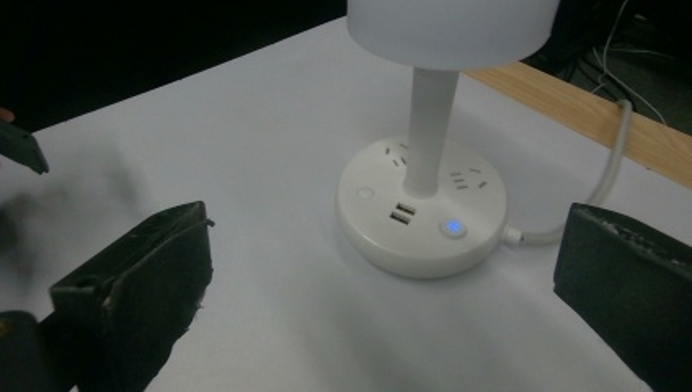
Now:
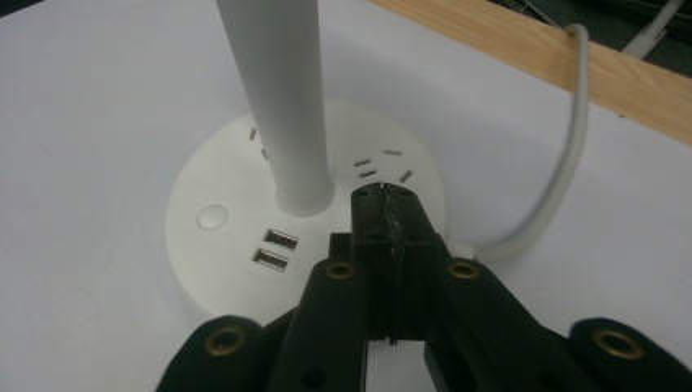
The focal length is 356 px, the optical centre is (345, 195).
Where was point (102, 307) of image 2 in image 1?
[289, 239]
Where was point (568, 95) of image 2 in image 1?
[607, 150]
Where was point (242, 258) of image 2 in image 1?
[383, 215]
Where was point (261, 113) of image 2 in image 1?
[416, 135]
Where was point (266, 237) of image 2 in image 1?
[397, 206]
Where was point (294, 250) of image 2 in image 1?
[414, 215]
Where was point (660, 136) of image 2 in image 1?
[676, 185]
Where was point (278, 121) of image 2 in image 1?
[423, 140]
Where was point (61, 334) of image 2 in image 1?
[268, 249]
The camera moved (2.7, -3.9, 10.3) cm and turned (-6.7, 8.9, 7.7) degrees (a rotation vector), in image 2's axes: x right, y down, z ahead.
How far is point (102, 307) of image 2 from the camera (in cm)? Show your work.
In image 1: (289, 239)
Lens distortion: small
Corrected for the turn = (289, 239) rotated by (6.7, -8.9, -7.7) degrees = (235, 209)
Parallax in x = 235 - 102 = 133 px
Pixels from centre = 235 - 345 = -110 px
Depth = (focal length · move right - pixels from centre · move ahead) / parallax = (356 · 2.7 - (-110) · 10.3) / 133 = (961.2 - (-1133)) / 133 = 2094.2 / 133 = 15.7 cm
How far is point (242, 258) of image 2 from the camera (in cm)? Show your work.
In image 1: (383, 215)
Lens distortion: small
Corrected for the turn = (383, 215) rotated by (6.7, -8.9, -7.7) degrees = (327, 172)
Parallax in y = 172 - 258 = -86 px
Pixels from centre = 172 - 195 = -23 px
Depth = (focal length · move down - pixels from centre · move ahead) / parallax = (356 · (-3.9) - (-23) · 10.3) / (-86) = (-1388.4 - (-236.9)) / (-86) = -1151.5 / (-86) = 13.4 cm
